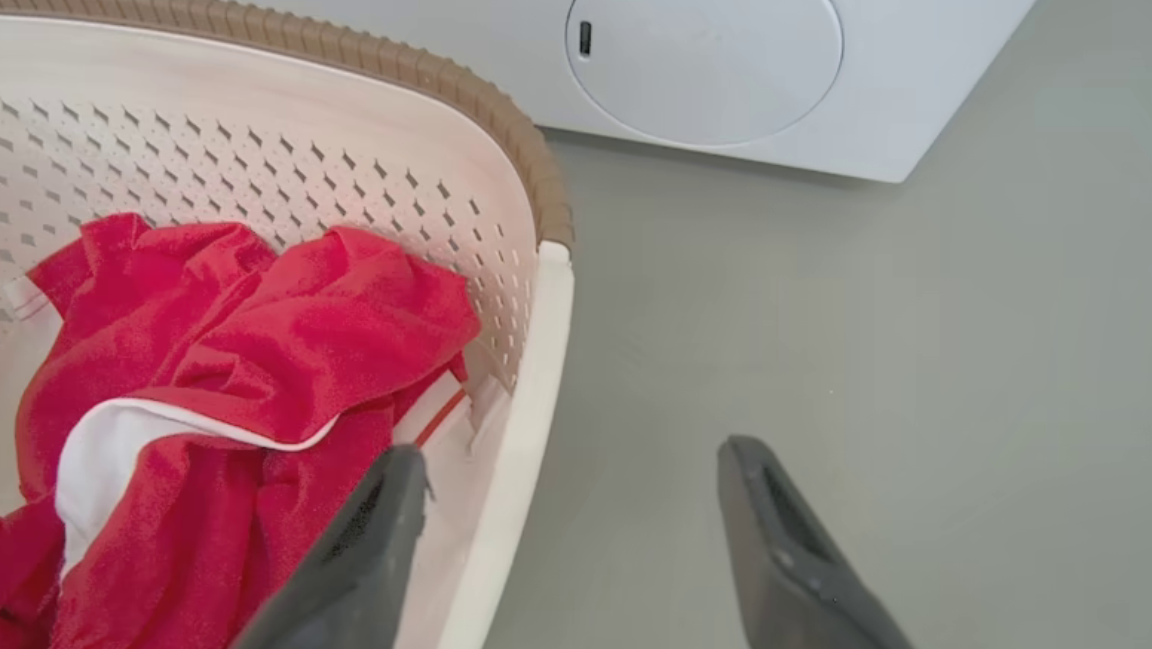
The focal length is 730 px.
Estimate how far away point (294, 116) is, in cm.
25.3
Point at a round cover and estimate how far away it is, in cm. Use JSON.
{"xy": [704, 39], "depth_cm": 28.0}
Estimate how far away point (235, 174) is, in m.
0.28
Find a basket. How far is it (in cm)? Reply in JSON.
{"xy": [204, 11], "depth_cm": 22.6}
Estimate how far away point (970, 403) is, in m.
0.36
